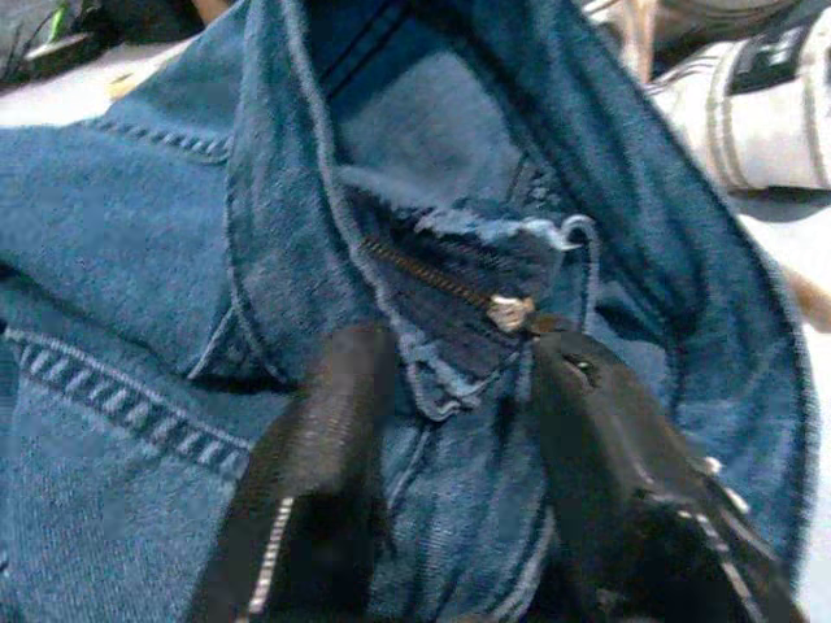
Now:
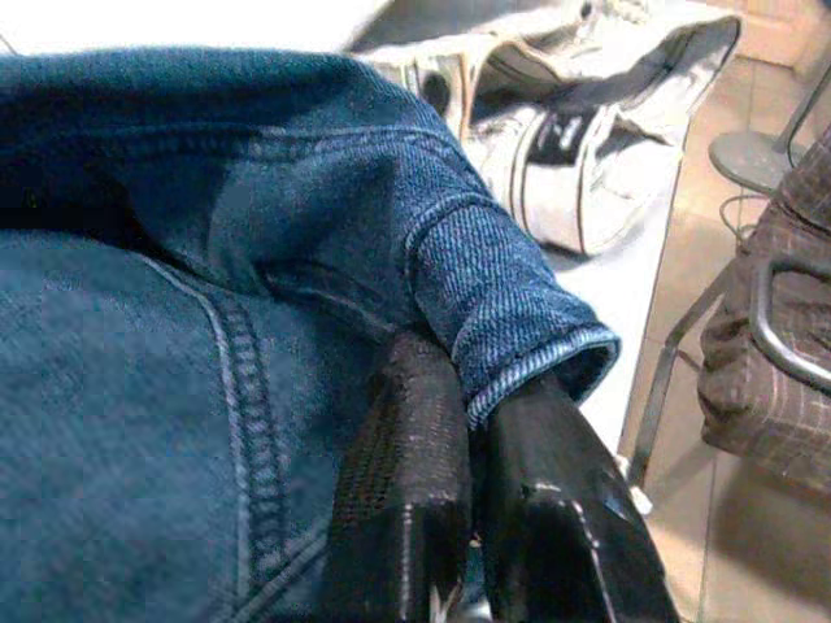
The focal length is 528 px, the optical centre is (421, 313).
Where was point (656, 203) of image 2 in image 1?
out of view
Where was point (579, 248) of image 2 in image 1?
[817, 182]
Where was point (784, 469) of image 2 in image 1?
out of view
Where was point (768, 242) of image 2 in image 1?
out of view
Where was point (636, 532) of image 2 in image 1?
on the gripper
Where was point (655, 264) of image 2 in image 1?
out of view
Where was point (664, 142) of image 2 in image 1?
out of view
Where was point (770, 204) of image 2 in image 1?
out of view
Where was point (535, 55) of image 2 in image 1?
out of view
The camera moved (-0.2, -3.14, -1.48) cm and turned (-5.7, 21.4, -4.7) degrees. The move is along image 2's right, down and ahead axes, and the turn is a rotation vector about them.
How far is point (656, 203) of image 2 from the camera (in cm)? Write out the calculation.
Match in image 1: out of view, so can't triangulate
Depth by eye ≈ 30.6 cm
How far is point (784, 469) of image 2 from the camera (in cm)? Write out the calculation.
Match in image 1: out of view, so can't triangulate
Depth by eye ≈ 65.4 cm
